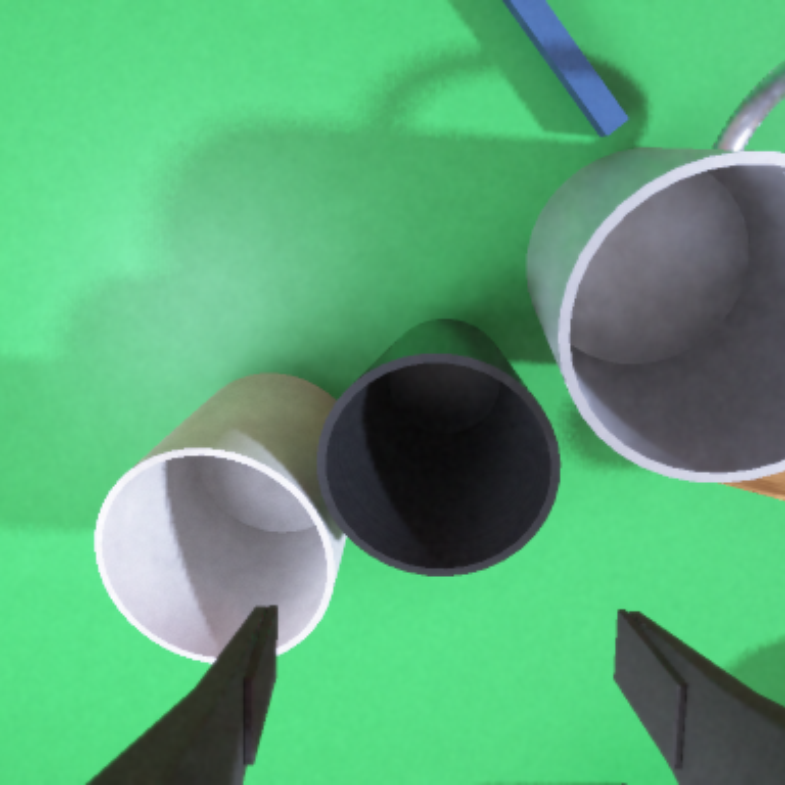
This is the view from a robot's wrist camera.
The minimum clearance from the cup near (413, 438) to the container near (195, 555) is 0.6 cm.
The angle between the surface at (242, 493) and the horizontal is 0 deg.
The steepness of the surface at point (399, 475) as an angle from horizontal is 83 deg.
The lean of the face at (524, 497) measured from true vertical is 7 deg.
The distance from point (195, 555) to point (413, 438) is 10.6 cm.
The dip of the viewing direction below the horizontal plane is 71 deg.
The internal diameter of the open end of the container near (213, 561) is 8.1 cm.
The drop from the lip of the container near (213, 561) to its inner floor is 9.0 cm.
